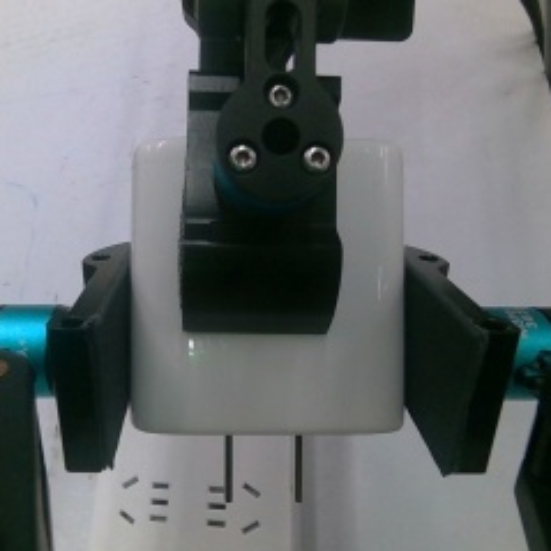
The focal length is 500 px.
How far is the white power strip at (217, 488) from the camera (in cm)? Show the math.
Physical size ~ 8.5 cm
Edge pixels: (97, 488), (291, 488)
Size in pixels = 291 - 97 = 194 px
Distance = focal length * physical size / size in pixels = 500 * 8.5 / 194 = 21.9 cm
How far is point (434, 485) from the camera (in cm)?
21.0
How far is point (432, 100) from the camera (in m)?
0.276
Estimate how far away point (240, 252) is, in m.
0.082
